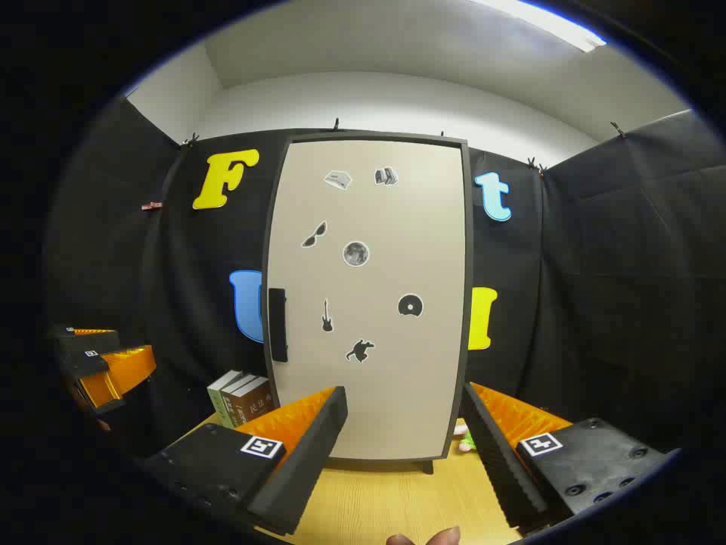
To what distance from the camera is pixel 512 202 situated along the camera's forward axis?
86.3cm

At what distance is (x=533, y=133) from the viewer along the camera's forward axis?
1017mm

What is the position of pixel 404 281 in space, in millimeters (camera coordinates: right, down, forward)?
(69, 18, 404)

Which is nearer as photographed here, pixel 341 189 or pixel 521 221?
pixel 341 189

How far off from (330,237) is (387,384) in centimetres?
31.7

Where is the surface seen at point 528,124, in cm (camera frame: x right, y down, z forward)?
(99.7, -110.8, 100.1)

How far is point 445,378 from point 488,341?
2.155 feet

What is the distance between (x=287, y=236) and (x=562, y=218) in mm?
904

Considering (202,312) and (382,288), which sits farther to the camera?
(202,312)

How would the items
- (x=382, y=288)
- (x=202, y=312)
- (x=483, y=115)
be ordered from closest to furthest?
(x=382, y=288) → (x=202, y=312) → (x=483, y=115)

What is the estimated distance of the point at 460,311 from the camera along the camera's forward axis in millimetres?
395

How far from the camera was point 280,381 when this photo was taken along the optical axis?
1.354 feet

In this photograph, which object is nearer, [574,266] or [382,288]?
[382,288]

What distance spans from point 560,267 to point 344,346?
0.798 m

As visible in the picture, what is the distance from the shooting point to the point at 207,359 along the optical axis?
2.618 feet

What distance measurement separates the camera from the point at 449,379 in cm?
39.3

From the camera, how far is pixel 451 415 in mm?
388

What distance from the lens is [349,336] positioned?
408 millimetres

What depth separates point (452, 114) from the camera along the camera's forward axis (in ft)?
3.372

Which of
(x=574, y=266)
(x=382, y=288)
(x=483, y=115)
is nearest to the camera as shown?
(x=382, y=288)

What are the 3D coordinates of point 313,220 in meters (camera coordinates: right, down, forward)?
(-0.090, -0.103, 0.416)

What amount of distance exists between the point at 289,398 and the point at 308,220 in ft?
1.277

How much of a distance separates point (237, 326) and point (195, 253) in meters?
0.369
